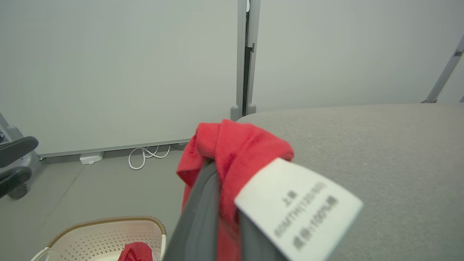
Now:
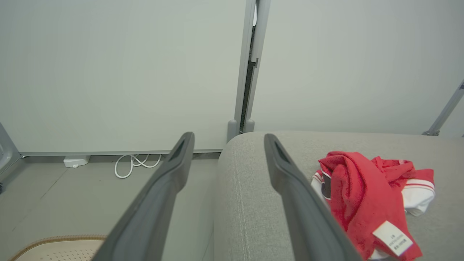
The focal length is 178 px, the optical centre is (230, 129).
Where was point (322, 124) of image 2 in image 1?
[321, 102]
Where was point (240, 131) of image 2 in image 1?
[243, 115]
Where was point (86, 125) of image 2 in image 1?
[97, 123]
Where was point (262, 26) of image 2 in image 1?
[255, 11]
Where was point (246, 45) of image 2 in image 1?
[241, 31]
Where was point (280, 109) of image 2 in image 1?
[279, 91]
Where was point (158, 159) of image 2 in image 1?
[168, 149]
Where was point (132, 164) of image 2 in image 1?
[144, 155]
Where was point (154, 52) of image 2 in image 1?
[154, 47]
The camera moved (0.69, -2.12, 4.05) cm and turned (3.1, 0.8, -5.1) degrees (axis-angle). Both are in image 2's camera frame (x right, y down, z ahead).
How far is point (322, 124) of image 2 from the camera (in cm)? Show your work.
Same point in image 1: (321, 102)
Lens distortion: small
Corrected for the turn = (321, 102) rotated by (-3.1, -0.8, 5.1) degrees = (319, 120)
Shift in y = 120 - 124 = -4 px, too small to triangulate
Estimated depth: about 84.2 cm
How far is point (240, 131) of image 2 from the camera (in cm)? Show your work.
Same point in image 1: (243, 115)
Lens distortion: small
Corrected for the turn = (243, 115) rotated by (-3.1, -0.8, 5.1) degrees = (241, 126)
Shift in y = 126 - 131 = -5 px, too small to triangulate
Estimated depth: about 82.3 cm
